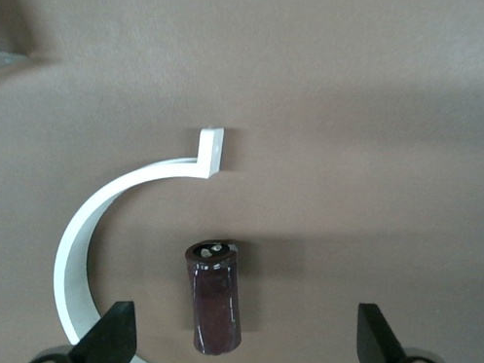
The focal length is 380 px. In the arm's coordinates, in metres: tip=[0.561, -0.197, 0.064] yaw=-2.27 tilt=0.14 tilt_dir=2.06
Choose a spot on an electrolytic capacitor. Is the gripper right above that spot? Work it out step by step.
Electrolytic capacitor: at (214, 299)
Where the gripper would land: (259, 257)
Gap right in the image ~ -0.023 m
Gap up in the image ~ -0.013 m
Image right, in the arm's axes = (cos(yaw), sin(yaw)) = (cos(-2.27), sin(-2.27)) = (-0.644, -0.765)
Image up, in the arm's axes = (-sin(yaw), cos(yaw)) = (0.765, -0.644)
Move = gap right * image right + gap up * image up = -0.023 * (-0.644, -0.765) + (-0.013) * (0.765, -0.644) = (0.005, 0.026) m
Goal = tip + move = (0.561, -0.197) + (0.005, 0.026) = (0.566, -0.171) m
Distance to move = sqrt(0.005**2 + 0.026**2) = 0.026 m
Lined up (within 0.02 m)? 0.026 >= 0.02, so no
